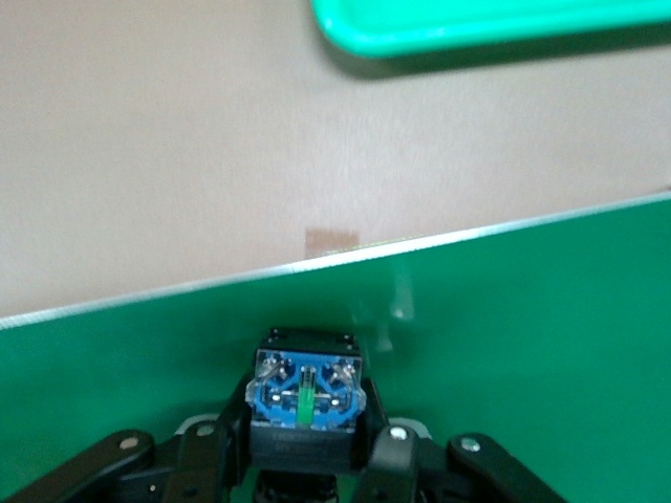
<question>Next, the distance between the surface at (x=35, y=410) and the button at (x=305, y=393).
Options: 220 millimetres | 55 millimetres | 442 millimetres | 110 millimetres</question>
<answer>110 millimetres</answer>
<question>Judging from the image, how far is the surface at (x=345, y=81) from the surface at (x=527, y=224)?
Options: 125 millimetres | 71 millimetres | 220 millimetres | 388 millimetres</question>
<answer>125 millimetres</answer>
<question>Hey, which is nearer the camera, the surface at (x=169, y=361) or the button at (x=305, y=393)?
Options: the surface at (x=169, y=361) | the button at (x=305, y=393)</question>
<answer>the button at (x=305, y=393)</answer>
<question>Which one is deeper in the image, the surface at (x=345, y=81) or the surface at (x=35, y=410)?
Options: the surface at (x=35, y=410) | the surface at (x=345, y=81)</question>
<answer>the surface at (x=345, y=81)</answer>
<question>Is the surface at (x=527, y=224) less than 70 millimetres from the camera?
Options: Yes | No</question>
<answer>No</answer>
